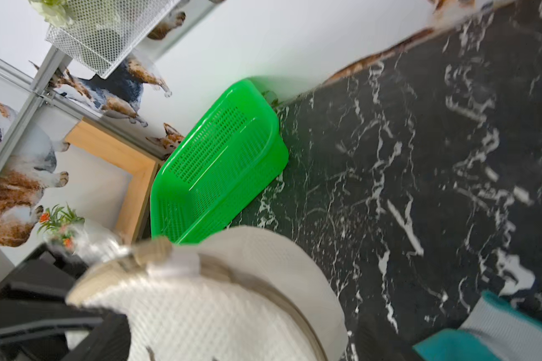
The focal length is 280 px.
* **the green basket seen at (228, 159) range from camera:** 72.7 cm
